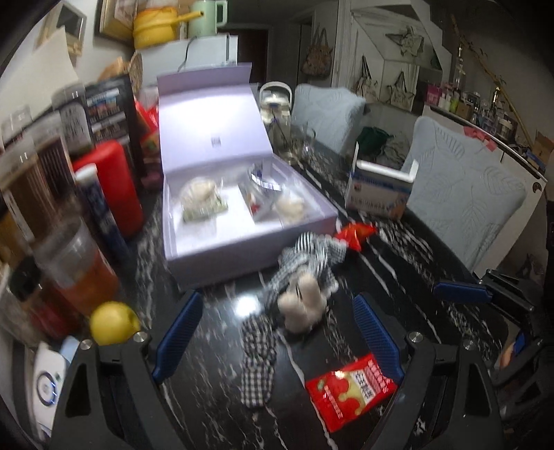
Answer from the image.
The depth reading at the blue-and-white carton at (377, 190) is 34.5 cm.
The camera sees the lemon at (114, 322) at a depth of 14.8 cm.
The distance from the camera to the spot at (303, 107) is 82.0 cm.
